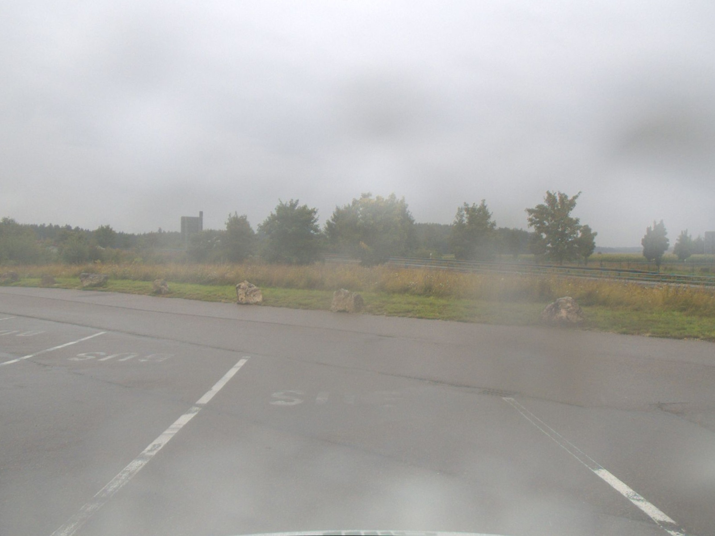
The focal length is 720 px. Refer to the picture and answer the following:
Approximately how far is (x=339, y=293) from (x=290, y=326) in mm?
3665

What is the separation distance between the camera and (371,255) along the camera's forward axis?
56.0 metres

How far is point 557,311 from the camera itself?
621 inches

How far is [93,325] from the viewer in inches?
676

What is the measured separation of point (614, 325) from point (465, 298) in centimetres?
546

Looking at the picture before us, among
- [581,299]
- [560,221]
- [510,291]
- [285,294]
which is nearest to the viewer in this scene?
[581,299]

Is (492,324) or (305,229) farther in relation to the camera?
(305,229)

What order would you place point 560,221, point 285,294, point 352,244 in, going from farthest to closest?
point 560,221, point 352,244, point 285,294

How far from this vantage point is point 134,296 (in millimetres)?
26831

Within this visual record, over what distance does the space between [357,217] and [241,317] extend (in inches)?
1486

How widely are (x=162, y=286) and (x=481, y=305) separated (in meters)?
13.2

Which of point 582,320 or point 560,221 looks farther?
point 560,221

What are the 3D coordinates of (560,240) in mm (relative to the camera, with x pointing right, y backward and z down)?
(18423, -66071, -2331)

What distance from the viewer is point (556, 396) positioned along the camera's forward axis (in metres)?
8.55

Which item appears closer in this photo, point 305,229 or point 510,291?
point 510,291

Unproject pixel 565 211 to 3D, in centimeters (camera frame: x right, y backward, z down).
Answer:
(1899, -6650, -490)

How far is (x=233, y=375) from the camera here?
32.4 ft

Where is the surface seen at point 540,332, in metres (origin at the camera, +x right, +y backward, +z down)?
(3.73, -14.84, 1.26)

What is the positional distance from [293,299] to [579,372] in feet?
44.1

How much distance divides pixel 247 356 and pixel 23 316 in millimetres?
10332

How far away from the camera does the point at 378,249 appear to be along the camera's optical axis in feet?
183

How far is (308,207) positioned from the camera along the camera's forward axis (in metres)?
75.5

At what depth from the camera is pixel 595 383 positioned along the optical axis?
947 centimetres
